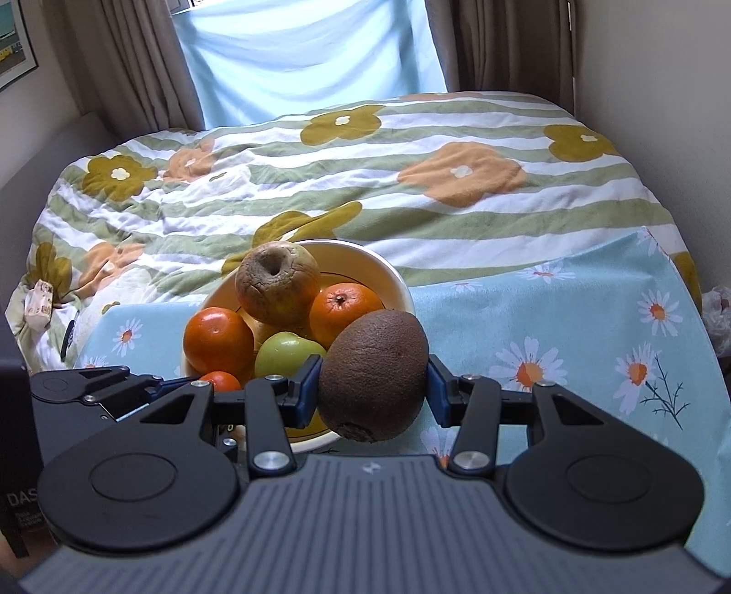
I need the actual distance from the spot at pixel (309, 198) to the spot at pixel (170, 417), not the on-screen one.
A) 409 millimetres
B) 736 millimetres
B)
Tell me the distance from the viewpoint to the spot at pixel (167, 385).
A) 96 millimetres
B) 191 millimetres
B)
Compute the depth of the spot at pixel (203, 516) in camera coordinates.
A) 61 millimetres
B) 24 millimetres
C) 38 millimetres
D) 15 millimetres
C)
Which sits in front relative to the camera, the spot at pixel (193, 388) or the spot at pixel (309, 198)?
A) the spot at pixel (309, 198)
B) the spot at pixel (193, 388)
B)
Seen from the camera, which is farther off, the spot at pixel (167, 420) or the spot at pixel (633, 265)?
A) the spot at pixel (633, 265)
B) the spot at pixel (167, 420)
A)
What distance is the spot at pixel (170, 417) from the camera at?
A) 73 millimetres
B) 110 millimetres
A)
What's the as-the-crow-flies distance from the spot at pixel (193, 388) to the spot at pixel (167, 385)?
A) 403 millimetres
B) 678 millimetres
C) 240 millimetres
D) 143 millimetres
D)
